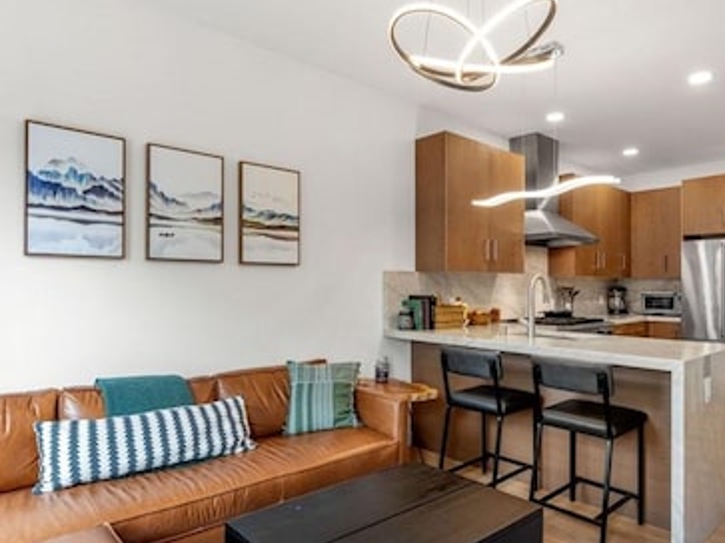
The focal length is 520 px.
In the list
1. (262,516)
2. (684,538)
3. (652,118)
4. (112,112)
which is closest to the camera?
(262,516)

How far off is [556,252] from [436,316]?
8.24 feet

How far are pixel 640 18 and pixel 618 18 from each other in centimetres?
12

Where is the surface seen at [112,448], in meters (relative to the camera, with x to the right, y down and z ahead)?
(-1.09, 0.78, 2.35)

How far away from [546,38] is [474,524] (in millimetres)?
2828

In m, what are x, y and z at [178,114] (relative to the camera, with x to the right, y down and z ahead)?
(-1.05, -0.91, 3.12)

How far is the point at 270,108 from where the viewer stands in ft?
11.5

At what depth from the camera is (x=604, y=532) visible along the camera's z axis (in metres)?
2.42

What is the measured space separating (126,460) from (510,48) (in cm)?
311

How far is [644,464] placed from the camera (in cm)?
275

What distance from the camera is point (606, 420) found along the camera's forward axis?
2507 millimetres

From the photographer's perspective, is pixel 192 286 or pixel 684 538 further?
pixel 192 286

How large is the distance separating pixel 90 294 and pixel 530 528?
2.38m

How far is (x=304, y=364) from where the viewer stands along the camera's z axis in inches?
131

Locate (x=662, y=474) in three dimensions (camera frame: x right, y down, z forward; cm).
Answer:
(167, 112, 272)

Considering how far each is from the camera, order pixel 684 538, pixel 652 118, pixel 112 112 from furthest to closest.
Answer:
1. pixel 652 118
2. pixel 112 112
3. pixel 684 538

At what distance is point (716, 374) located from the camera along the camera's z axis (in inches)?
108

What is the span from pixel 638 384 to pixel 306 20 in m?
2.83

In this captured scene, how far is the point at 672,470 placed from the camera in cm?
247

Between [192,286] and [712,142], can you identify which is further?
[712,142]

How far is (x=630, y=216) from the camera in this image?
6.41m

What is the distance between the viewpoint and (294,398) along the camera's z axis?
310 centimetres
